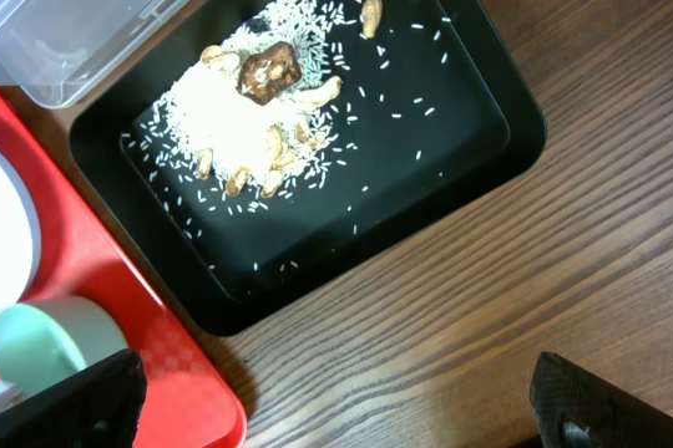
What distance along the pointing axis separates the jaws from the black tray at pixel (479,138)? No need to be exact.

198 mm.

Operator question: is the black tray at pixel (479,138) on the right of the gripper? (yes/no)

Yes.

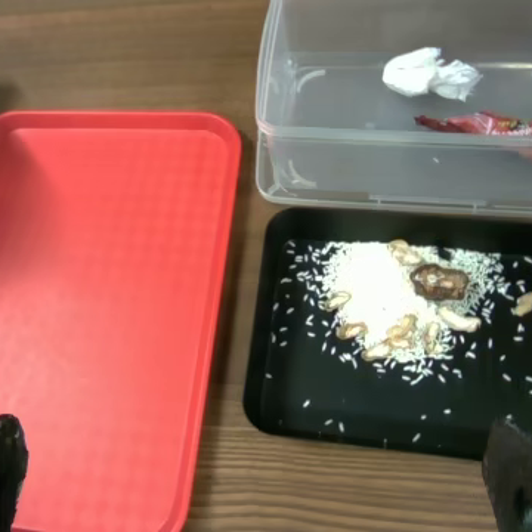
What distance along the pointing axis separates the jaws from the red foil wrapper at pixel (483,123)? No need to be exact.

390 mm.

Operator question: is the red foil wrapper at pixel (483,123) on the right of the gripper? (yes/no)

Yes.

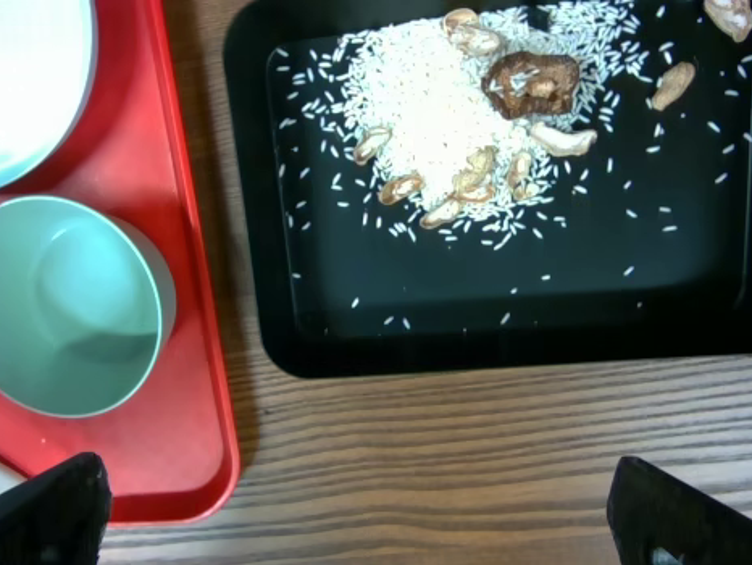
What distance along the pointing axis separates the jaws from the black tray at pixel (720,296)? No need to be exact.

183 mm.

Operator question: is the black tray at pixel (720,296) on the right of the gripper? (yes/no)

Yes.

